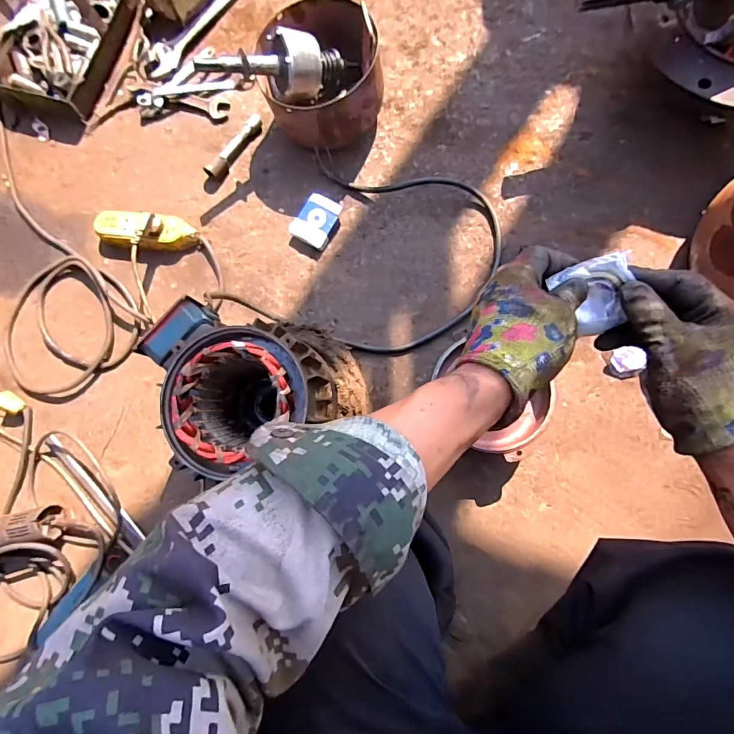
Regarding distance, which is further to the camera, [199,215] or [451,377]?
[199,215]

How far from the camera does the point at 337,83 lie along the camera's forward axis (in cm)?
72.2

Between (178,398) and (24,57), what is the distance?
853mm

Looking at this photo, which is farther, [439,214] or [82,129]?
[82,129]

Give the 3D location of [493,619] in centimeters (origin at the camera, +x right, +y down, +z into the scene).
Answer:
(19.1, 38.2, 62.6)

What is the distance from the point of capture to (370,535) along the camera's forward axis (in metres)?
0.22

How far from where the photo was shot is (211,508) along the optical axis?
0.727ft

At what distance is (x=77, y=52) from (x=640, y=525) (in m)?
1.30

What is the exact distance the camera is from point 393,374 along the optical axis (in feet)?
2.31

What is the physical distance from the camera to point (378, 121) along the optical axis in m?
0.77

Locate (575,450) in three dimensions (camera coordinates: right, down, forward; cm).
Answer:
(32.7, 13.1, 65.1)

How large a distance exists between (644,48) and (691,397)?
0.63 metres

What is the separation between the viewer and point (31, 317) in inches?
30.38

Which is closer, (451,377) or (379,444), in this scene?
(379,444)

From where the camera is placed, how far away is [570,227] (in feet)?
2.32

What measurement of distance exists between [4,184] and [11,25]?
1.019ft

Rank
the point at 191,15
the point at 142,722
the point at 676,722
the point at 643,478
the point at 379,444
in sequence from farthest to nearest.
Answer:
the point at 191,15 > the point at 643,478 > the point at 676,722 > the point at 379,444 > the point at 142,722

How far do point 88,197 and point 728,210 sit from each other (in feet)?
3.50

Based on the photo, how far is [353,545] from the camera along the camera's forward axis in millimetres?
214

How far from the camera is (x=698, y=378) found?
300 millimetres

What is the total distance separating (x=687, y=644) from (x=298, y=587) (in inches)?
13.51

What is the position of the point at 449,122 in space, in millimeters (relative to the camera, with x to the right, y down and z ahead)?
(152, -448, 760)

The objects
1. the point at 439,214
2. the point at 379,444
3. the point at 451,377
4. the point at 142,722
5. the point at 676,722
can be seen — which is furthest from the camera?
the point at 439,214
